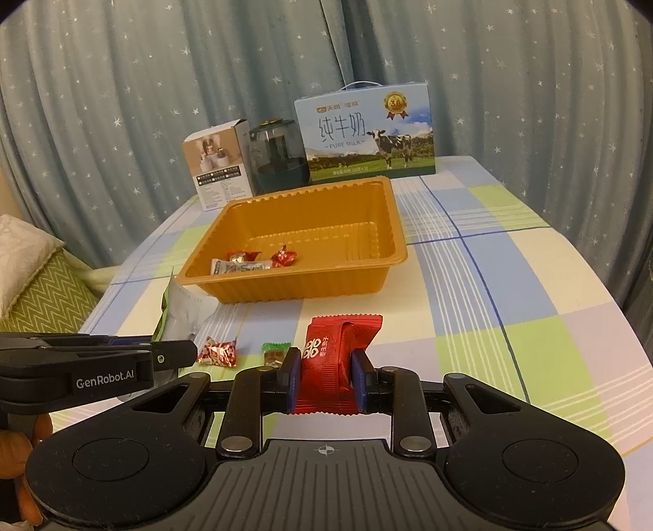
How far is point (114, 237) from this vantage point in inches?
40.88

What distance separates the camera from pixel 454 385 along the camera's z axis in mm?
81

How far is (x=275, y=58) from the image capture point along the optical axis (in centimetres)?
68.8

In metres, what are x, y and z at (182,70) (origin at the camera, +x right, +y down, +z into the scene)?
(-0.414, -0.607, 0.649)

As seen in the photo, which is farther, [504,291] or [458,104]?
[458,104]

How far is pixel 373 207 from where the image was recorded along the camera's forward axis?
45.6cm

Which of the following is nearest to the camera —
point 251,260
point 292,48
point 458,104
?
point 251,260

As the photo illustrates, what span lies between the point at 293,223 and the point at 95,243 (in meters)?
1.140

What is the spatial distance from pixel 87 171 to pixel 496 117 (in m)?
1.420

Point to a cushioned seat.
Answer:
(37, 294)

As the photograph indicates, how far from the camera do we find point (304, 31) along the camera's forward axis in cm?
54.6

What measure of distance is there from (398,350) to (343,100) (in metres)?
0.495

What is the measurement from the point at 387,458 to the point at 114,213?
1.303 m

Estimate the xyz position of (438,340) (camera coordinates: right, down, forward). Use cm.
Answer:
(10.9, 5.7, 28.1)

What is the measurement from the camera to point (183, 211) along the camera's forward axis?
0.736 m

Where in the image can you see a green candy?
(276, 352)

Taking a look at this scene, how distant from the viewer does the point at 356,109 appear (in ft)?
1.773

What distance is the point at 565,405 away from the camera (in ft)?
0.609

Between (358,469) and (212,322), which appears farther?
(212,322)

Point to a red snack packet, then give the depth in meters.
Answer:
(333, 360), 0.133 meters
